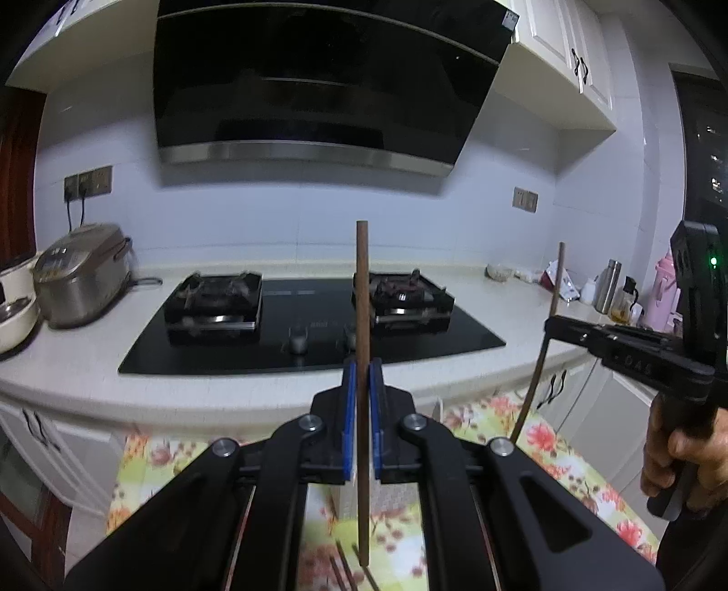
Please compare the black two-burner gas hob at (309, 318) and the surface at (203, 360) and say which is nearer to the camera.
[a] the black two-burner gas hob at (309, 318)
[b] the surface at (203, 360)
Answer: [b]
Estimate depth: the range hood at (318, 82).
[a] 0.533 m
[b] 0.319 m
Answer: [a]
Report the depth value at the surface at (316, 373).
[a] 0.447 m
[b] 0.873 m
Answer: [a]
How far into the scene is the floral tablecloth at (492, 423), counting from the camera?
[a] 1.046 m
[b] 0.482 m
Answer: [b]
